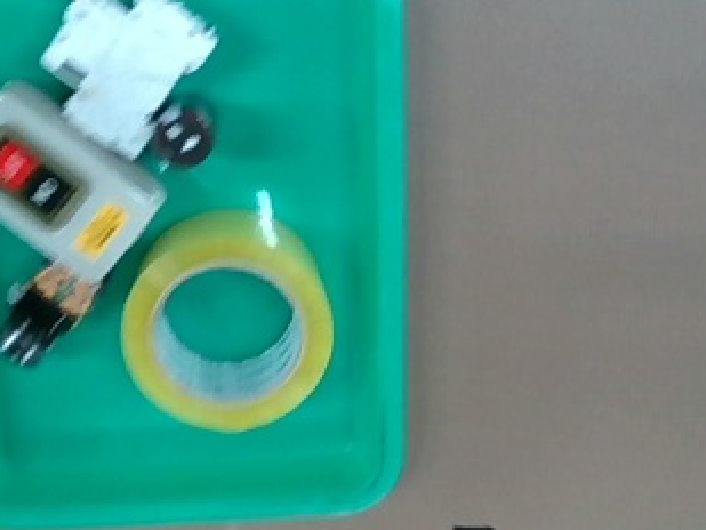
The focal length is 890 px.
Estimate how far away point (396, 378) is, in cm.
49.8
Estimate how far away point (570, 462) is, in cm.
54.9
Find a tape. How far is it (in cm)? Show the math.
Position in the image: (225, 396)
Opposite edges: (227, 213), (227, 430)
Apparent size = 430 - 213 = 217 px
Physical size: about 11.8 cm
Distance from the camera = focal length * physical size / apparent size = 890 * 11.8 / 217 = 48.4 cm
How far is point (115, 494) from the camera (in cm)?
52.4
